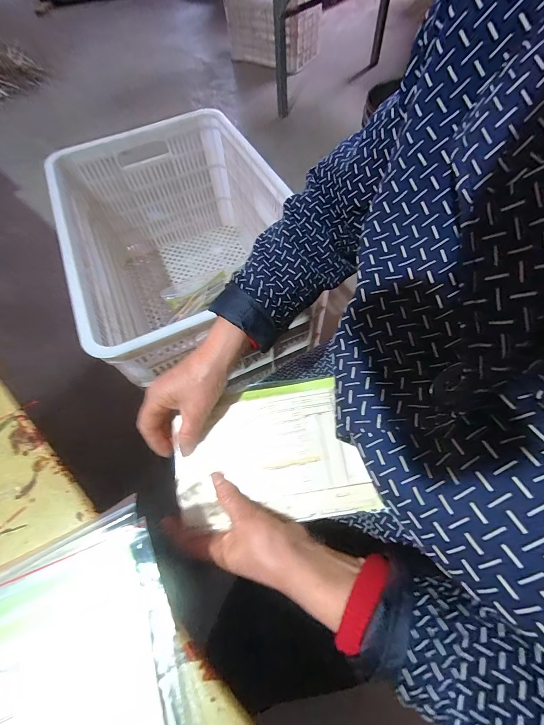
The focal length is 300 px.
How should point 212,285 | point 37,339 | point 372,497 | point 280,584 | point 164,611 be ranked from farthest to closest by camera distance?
point 37,339 → point 212,285 → point 372,497 → point 280,584 → point 164,611

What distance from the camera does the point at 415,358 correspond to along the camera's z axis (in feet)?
0.58

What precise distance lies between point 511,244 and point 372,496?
251 millimetres

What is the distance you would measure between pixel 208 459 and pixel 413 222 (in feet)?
0.94

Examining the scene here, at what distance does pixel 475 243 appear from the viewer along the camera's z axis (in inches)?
5.63

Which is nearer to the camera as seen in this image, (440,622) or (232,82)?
(440,622)

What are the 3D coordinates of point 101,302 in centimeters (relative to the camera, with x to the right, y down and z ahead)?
(-31.6, -11.1, 56.5)

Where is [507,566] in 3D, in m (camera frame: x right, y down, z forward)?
(0.096, 0.083, 0.124)

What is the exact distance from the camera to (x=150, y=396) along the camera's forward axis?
314mm

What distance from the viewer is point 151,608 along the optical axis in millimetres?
212

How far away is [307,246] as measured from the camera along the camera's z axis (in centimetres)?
32.0

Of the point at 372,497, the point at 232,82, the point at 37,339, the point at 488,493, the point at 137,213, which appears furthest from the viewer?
the point at 232,82

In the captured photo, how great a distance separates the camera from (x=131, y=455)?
1.02m

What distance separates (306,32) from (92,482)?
2.81 m

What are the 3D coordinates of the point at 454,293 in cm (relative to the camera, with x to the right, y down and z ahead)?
(10.2, -3.8, 17.0)

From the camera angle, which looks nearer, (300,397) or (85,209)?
(300,397)

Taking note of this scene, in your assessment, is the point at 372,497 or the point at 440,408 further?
the point at 372,497

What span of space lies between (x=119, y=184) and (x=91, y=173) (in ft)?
0.20

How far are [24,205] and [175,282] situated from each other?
1.17 m

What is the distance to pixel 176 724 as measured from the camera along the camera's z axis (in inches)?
7.24

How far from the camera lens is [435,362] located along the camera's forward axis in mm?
170

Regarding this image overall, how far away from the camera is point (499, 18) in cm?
15.1

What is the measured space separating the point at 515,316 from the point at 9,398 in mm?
392
